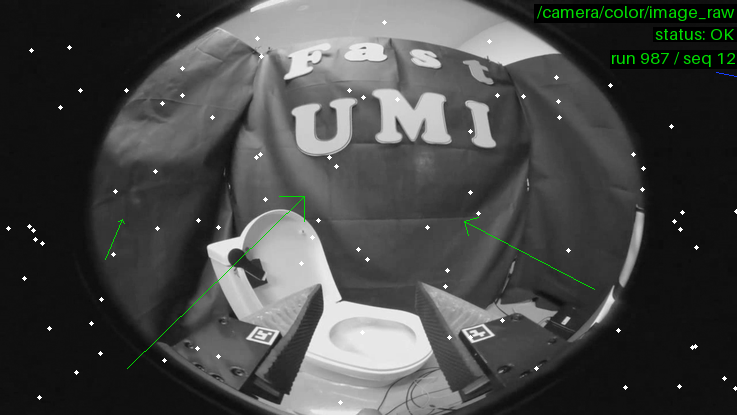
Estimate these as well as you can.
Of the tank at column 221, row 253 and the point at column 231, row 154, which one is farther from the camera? point at column 231, row 154
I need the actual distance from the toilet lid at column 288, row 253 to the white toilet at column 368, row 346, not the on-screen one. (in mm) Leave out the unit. 426
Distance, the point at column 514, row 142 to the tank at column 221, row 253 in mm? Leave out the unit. 1274
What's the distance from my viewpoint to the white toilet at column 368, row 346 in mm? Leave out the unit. 458
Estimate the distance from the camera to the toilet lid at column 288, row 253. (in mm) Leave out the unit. 532
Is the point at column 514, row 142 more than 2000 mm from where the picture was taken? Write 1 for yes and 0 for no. 0
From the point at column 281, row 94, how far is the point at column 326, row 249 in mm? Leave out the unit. 907
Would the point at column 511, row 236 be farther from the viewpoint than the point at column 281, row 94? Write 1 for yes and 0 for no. 1
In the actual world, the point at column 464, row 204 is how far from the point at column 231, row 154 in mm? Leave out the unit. 1154
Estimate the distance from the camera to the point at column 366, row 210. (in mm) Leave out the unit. 783
